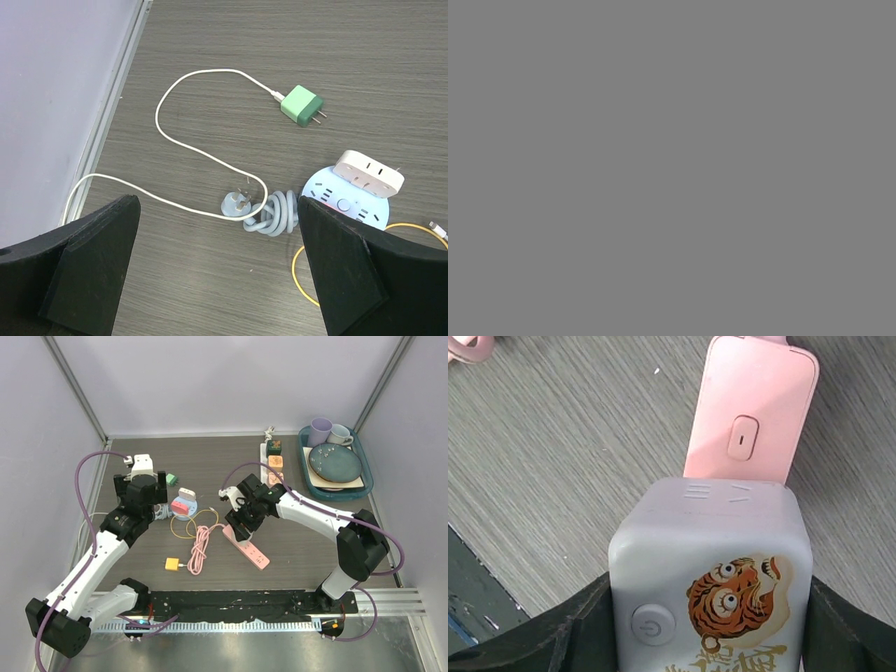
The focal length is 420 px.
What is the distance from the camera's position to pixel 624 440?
0.722 ft

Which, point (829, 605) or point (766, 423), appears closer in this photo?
point (829, 605)

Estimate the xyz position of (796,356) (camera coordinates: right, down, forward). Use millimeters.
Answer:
(46, -54, 154)

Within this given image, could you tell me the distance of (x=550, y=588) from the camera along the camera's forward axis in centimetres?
27.4

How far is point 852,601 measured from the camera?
0.211m

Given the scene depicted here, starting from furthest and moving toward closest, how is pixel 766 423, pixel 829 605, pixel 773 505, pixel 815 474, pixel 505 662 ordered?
pixel 815 474, pixel 766 423, pixel 773 505, pixel 829 605, pixel 505 662

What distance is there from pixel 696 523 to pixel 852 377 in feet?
0.353

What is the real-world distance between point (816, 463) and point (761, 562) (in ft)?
0.326

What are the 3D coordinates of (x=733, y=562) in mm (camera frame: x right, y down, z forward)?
(17, 16, 111)

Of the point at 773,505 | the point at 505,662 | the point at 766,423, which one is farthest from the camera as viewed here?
the point at 766,423

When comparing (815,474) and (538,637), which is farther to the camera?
(815,474)

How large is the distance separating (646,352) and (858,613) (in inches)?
5.97

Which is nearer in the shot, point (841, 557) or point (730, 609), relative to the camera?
point (730, 609)

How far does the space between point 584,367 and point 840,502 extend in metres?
0.139

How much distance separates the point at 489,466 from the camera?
0.253 meters

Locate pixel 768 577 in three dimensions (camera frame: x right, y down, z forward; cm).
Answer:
(2.6, 2.0, 11.1)

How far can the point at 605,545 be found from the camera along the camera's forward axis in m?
0.248

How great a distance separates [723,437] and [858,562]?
0.316ft

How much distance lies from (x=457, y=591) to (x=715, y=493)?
23.7 centimetres

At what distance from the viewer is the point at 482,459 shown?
253mm

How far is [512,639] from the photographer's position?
0.087 metres

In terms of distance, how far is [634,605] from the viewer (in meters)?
0.121

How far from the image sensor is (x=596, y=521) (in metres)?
0.244
